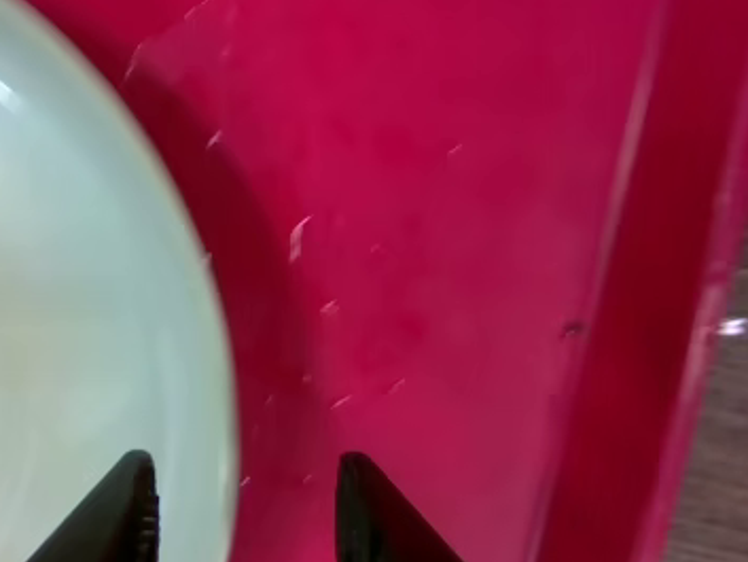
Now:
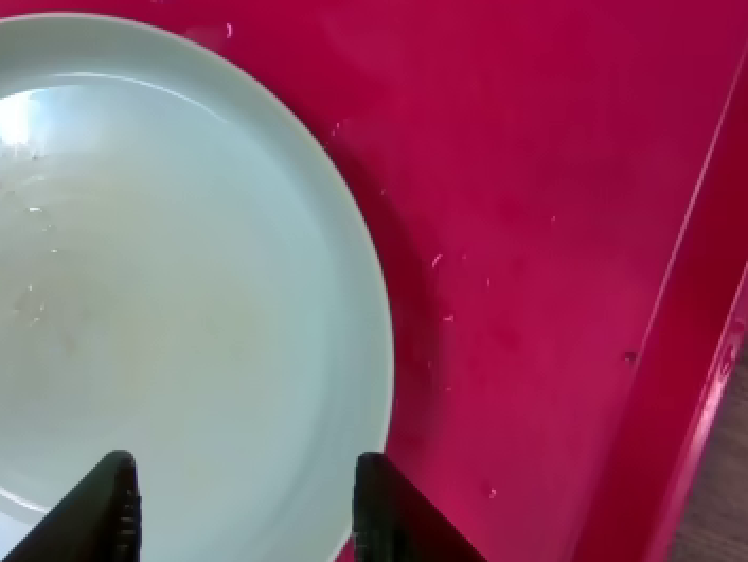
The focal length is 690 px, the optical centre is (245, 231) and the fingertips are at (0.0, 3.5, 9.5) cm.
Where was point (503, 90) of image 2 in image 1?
out of view
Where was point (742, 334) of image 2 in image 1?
[725, 283]
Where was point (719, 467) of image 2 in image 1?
[697, 459]
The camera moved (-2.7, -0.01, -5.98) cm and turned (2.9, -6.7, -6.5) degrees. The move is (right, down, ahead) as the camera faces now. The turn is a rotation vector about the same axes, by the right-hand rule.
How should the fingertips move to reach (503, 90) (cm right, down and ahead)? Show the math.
Same point in image 1: out of view, so can't triangulate
Depth by eye ≈ 18.8 cm
Right of the camera = (x − centre x) × depth ÷ focal length = (503 − 245) × 18.8 ÷ 690 = 7.0 cm
Down from the camera = (y − centre y) × depth ÷ focal length = (90 − 231) × 18.8 ÷ 690 = -3.8 cm
From the fingertips = (right, down, depth) − fingertips = (7.0, -3.8, 18.8) − (0.0, 3.5, 9.5) = (7.0, -7.3, 9.3) cm
Between the fingers? no
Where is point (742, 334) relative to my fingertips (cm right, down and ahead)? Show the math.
Same point in image 1: (725, 283)
Lens distortion: small
Corrected for the turn = (725, 283) rotated by (-2.9, 6.7, 6.5) degrees = (848, 390)
Shift in x = 848 − 742 = 106 px
Pixels from centre = 848 − 245 = 603 px
Depth = (focal length × move right − pixels from centre × move ahead) ÷ shift = (690 × (-2.7) − 603 × (-5.98)) ÷ 106 = (-1863 − (-3605.94)) ÷ 106 = 1742.94 ÷ 106 = 16.4 cm
Right of the camera = (x − centre x) × depth ÷ focal length = (742 − 245) × 16.4 ÷ 690 = 11.8 cm
Down from the camera = (y − centre y) × depth ÷ focal length = (334 − 231) × 16.4 ÷ 690 = 2.4 cm
From the fingertips = (right, down, depth) − fingertips = (11.8, 2.4, 16.4) − (0.0, 3.5, 9.5) = (11.8, -1.1, 6.9) cm
Between the fingers? no
